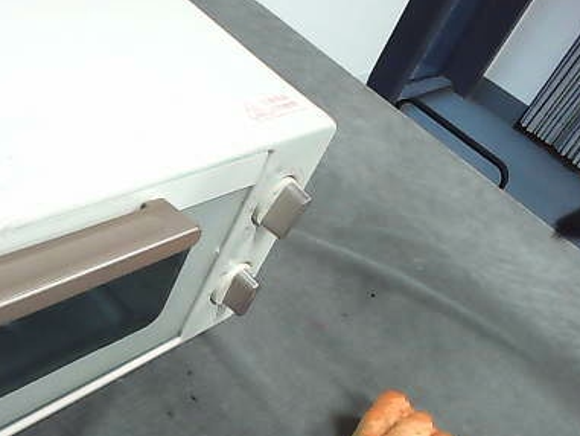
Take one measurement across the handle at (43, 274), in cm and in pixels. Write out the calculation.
Actual size ≈ 2.6 cm
Opposite edges: (34, 244), (53, 304)
Apparent size = √((53 − 34)² + (304 − 244)²) = 63 px
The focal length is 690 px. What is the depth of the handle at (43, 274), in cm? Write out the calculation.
Depth = focal length × actual size ÷ apparent size = 690 × 2.6 ÷ 63 = 28.5 cm
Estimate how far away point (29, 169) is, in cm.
28.1
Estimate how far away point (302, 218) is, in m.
0.715
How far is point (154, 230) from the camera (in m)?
0.303
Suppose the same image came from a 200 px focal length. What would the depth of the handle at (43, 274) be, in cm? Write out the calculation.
Depth = focal length × actual size ÷ apparent size = 200 × 2.6 ÷ 63 = 8.3 cm
